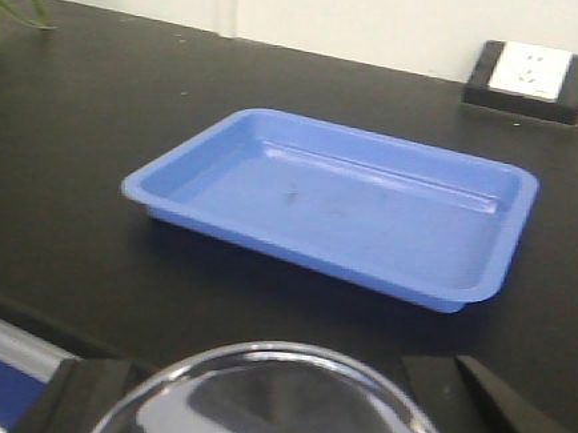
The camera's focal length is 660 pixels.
depth of the spot at (107, 305): 481 millimetres
proximity winner the spot at (11, 219) vs the spot at (328, 1): the spot at (11, 219)
distance from the spot at (328, 1) to the spot at (111, 332): 746 millimetres
the spot at (284, 16) z distance from camera: 1090 millimetres
closer one (the spot at (111, 332), the spot at (393, 228)): the spot at (111, 332)
